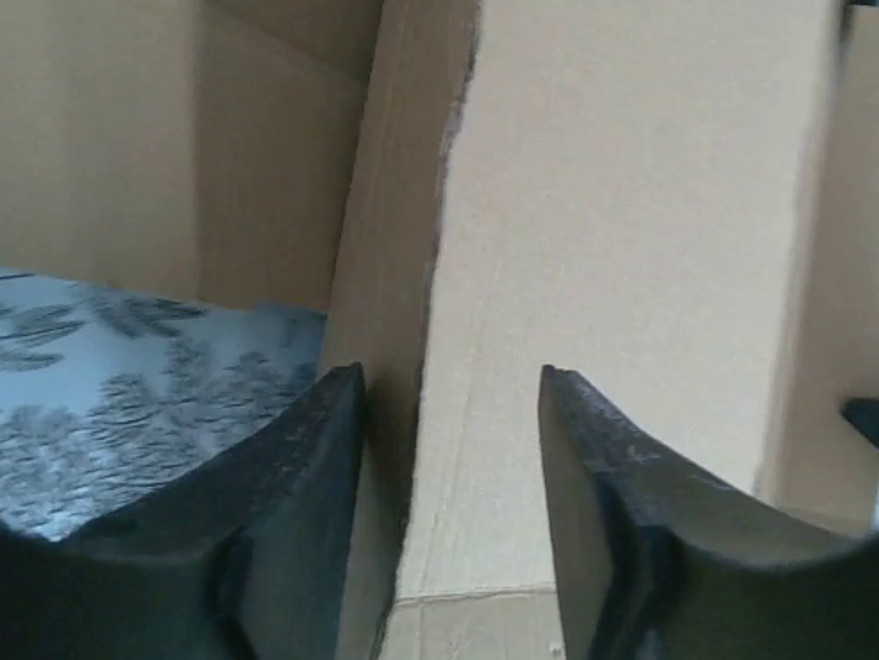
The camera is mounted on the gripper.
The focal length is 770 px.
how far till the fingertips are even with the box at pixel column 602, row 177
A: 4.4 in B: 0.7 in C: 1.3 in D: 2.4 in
A: 4.4 in
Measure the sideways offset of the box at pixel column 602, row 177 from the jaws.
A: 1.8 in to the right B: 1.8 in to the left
A: 1.8 in to the right
